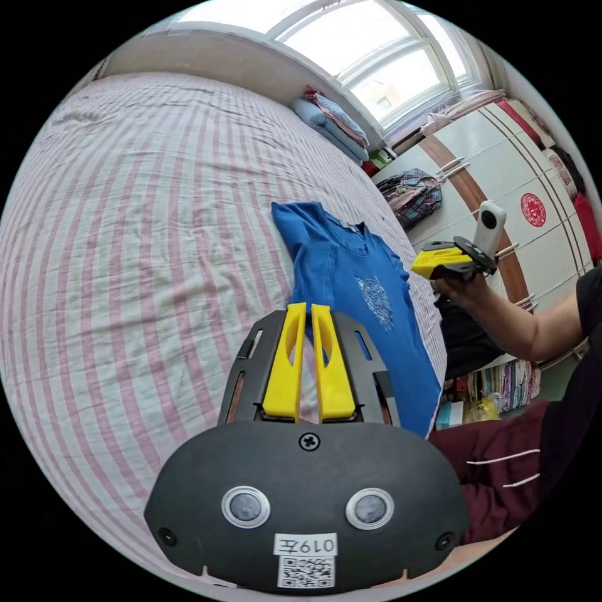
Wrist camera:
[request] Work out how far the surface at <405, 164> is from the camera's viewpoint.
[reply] The camera is separated from the surface at <405, 164> by 1505mm.
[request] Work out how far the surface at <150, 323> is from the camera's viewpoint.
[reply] The camera is separated from the surface at <150, 323> by 145mm.
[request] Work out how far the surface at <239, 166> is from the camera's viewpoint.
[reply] The camera is separated from the surface at <239, 166> by 308mm.
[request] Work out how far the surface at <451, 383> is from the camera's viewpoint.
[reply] The camera is separated from the surface at <451, 383> by 1739mm.
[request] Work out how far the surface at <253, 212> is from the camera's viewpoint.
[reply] The camera is separated from the surface at <253, 212> by 297mm.
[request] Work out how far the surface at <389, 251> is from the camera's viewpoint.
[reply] The camera is separated from the surface at <389, 251> by 684mm.
